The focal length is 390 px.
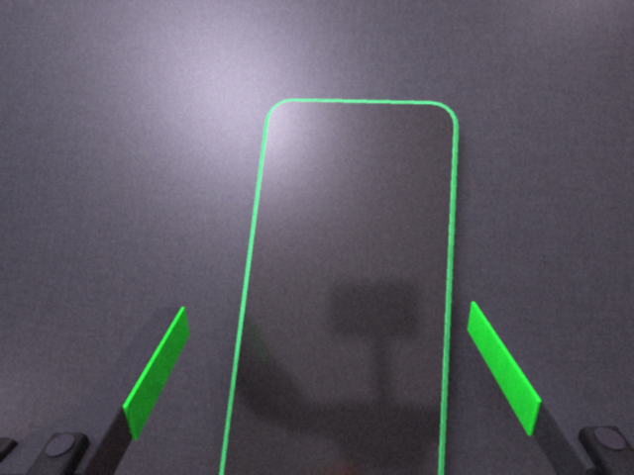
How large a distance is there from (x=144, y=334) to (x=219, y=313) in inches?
1.93

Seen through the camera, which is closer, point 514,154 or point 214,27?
point 514,154

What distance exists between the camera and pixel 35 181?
177 millimetres

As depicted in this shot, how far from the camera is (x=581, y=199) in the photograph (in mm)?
143

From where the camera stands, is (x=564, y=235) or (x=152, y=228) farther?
(x=152, y=228)

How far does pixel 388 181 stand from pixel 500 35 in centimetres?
7.9

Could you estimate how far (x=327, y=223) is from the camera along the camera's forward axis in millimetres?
146

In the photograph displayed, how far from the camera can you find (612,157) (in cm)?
14.4

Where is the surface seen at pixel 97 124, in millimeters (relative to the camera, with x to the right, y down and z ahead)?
(-100, -52, 177)

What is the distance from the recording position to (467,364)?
0.138 meters

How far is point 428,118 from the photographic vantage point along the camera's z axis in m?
0.148

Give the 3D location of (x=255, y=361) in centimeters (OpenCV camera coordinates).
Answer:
(-2.2, 4.5, 14.0)

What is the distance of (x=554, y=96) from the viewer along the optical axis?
0.151m

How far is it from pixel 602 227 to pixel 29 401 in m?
0.233

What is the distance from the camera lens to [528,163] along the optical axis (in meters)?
0.148

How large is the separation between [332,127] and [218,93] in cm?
5.7
